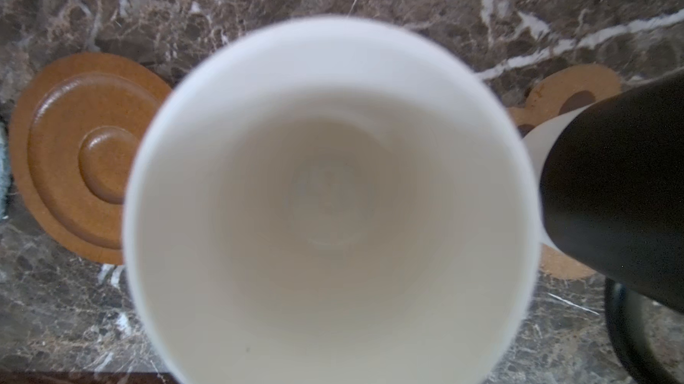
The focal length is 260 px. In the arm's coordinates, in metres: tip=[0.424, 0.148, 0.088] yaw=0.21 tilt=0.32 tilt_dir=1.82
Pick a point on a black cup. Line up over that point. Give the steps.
Black cup: at (619, 187)
Going straight down, the gripper lands at: (329, 279)
Gap right in the picture ≈ 0.096 m
Gap up in the picture ≈ 0.059 m
Picture right, in the arm's axes = (cos(yaw), sin(yaw)) = (cos(0.21), sin(0.21)) = (0.978, 0.208)
Picture up, in the arm's axes = (-sin(yaw), cos(yaw)) = (-0.208, 0.978)
Move = gap right × picture right + gap up × picture up = 0.096 × (0.978, 0.208) + 0.059 × (-0.208, 0.978) = (0.082, 0.078) m
Target = tip + move = (0.424, 0.148) + (0.082, 0.078) = (0.506, 0.226) m
Distance to move = √(0.082² + 0.078²) = 0.113 m
Lined up to begin with (within 0.02 m)? 0.113 ≥ 0.02, so no
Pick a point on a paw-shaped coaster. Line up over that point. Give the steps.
Paw-shaped coaster: at (577, 87)
Going straight down, the gripper lands at: (329, 279)
Gap right in the picture ≈ 0.140 m
Gap up in the picture ≈ 0.108 m
Picture right, in the arm's axes = (cos(yaw), sin(yaw)) = (cos(0.21), sin(0.21)) = (0.978, 0.208)
Picture up, in the arm's axes = (-sin(yaw), cos(yaw)) = (-0.208, 0.978)
Move = gap right × picture right + gap up × picture up = 0.140 × (0.978, 0.208) + 0.108 × (-0.208, 0.978) = (0.114, 0.135) m
Target = tip + move = (0.424, 0.148) + (0.114, 0.135) = (0.538, 0.283) m
Distance to move = √(0.114² + 0.135²) = 0.177 m
Lined up to begin with (within 0.02 m)? 0.177 ≥ 0.02, so no
